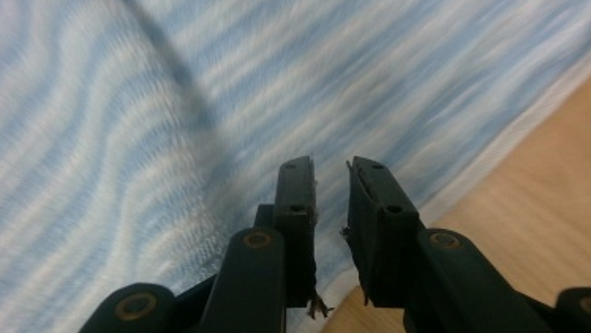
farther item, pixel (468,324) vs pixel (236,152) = Pixel (236,152).
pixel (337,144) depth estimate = 12.3 cm.
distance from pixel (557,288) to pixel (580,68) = 9.2 cm.
